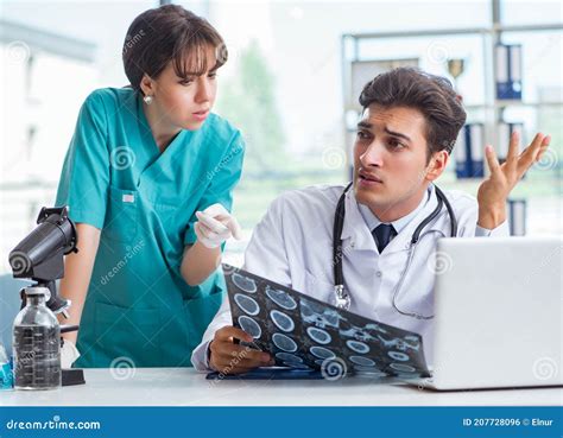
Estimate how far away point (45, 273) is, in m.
3.21
